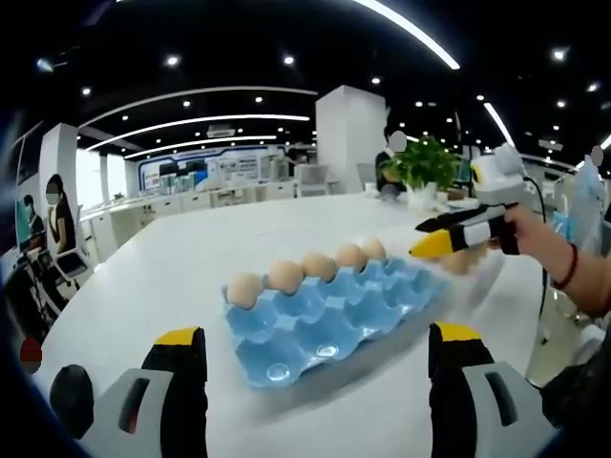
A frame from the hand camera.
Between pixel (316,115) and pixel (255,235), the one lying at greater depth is pixel (316,115).
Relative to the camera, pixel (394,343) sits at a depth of 0.166 m.
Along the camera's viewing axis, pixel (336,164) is 3.629 m out.
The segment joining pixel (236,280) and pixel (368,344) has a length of 0.148 m.
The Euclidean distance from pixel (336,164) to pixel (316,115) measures 1.359 m.
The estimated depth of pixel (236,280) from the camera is 0.197 m.
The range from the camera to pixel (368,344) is 0.170 m.
